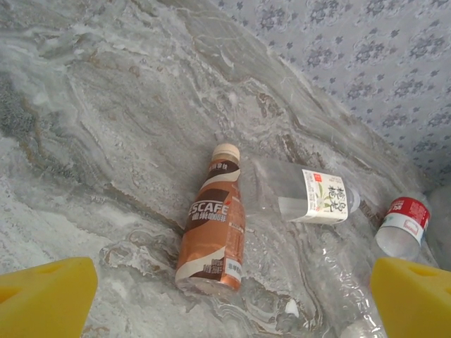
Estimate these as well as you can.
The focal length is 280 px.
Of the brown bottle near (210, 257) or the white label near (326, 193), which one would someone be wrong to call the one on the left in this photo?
the white label
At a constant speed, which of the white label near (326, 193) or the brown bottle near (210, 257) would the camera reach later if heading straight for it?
the white label
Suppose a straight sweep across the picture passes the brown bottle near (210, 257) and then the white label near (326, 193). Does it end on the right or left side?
right
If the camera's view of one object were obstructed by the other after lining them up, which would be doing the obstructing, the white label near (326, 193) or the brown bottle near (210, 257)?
the brown bottle
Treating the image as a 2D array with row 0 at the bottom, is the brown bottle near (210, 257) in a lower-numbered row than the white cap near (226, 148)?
yes
